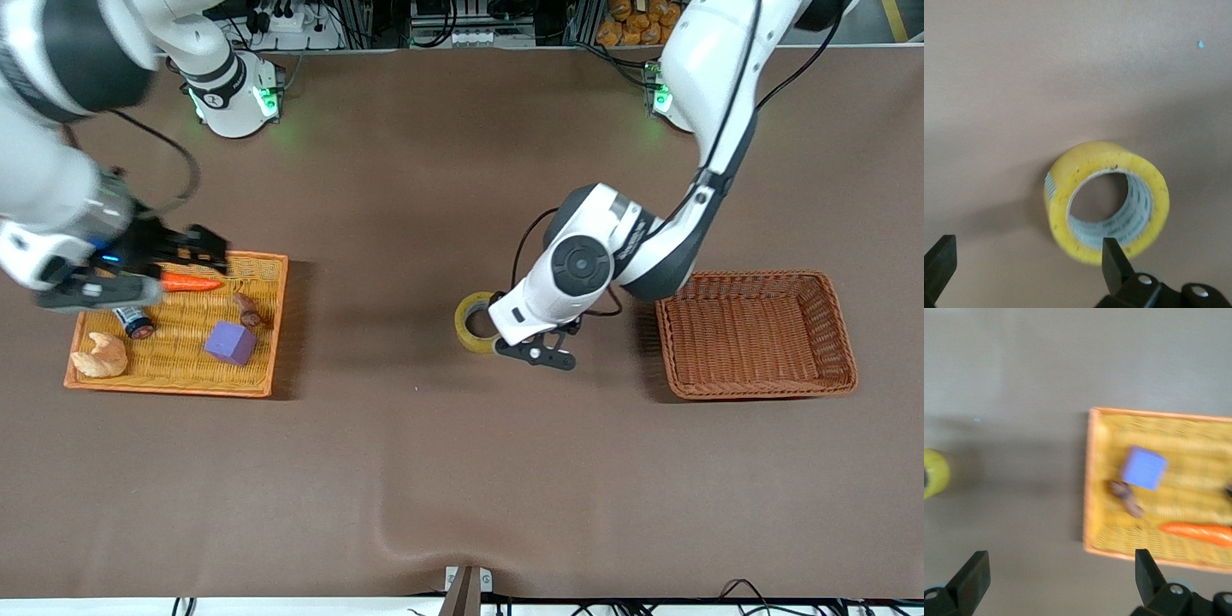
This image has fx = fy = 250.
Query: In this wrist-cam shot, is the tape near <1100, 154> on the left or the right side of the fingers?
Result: Right
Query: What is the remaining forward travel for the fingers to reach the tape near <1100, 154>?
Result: 5.0 cm
